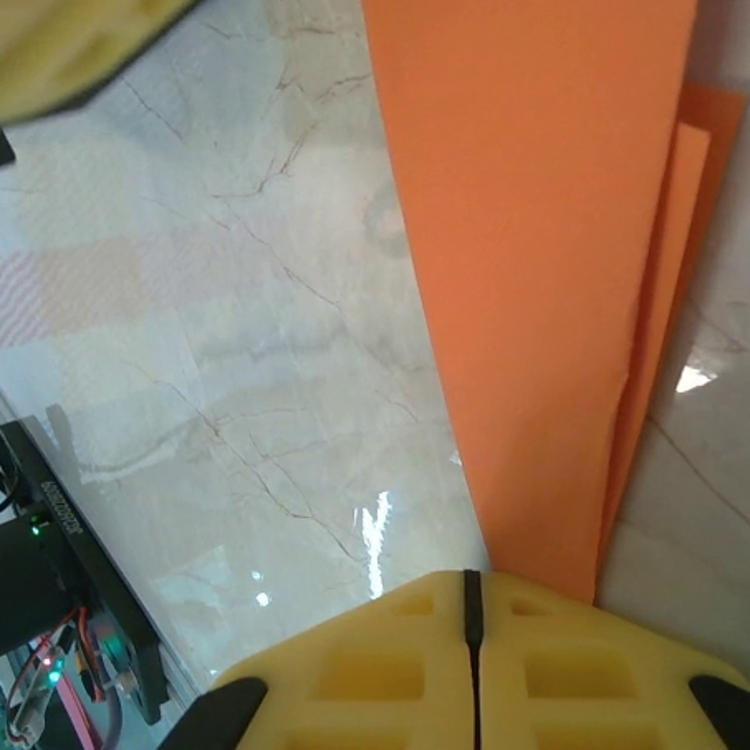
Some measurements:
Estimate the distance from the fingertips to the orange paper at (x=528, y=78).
Right now, the orange paper at (x=528, y=78) is 70 mm from the gripper tips.
